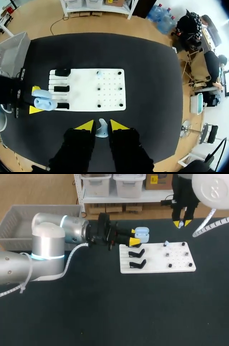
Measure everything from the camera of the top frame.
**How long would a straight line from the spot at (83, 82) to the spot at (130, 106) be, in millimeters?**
203

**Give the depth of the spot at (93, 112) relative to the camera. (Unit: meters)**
0.318

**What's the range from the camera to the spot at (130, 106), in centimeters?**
35.0

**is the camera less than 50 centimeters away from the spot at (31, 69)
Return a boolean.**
True

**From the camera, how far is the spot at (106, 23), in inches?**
49.7

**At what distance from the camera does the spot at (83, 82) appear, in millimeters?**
321

